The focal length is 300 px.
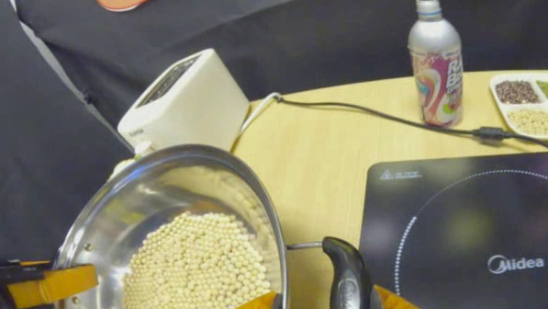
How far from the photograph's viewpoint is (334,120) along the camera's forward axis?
466 mm

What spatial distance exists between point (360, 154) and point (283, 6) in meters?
0.376

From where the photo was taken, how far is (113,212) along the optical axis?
0.861 ft

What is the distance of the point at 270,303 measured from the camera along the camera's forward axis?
0.393 feet

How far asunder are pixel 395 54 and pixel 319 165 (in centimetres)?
33.7

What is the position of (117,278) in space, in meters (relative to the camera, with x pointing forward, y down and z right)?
(0.247, 0.136, -0.167)

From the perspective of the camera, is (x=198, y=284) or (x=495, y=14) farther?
(x=495, y=14)

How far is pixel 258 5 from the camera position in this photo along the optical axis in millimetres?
531

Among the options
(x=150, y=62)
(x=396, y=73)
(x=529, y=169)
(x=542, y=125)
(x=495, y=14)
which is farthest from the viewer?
(x=150, y=62)

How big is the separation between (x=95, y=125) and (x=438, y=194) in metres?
0.875

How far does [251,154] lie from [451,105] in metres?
0.319

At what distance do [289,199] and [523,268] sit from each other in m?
0.288

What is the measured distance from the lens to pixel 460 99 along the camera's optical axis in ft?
1.073

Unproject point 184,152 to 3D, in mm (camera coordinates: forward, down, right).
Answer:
(242, -3, -76)

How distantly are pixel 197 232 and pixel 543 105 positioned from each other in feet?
1.547

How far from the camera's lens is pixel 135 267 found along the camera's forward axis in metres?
0.252

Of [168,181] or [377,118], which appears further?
[377,118]

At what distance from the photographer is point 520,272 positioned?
0.486 feet

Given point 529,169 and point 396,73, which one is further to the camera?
point 396,73

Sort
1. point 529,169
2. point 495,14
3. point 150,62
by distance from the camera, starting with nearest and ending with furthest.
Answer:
point 529,169, point 495,14, point 150,62

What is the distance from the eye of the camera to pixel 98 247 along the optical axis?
0.826 ft

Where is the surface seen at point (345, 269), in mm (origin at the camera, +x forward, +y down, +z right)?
(127, 62, 33)

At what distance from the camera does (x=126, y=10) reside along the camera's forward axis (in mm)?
559
